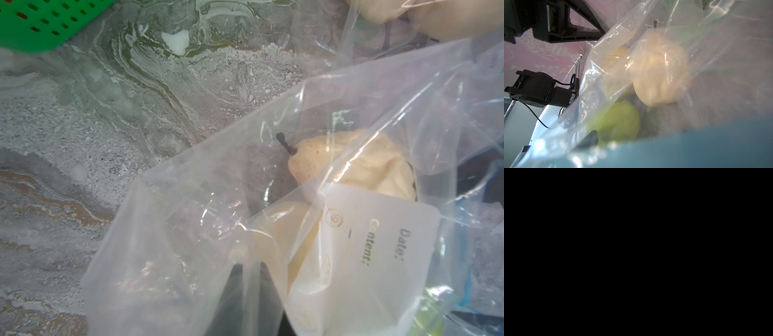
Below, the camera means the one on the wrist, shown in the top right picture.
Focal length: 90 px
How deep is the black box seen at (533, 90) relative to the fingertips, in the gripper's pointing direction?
6.5 inches from the fingertips.
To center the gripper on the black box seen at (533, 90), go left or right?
left
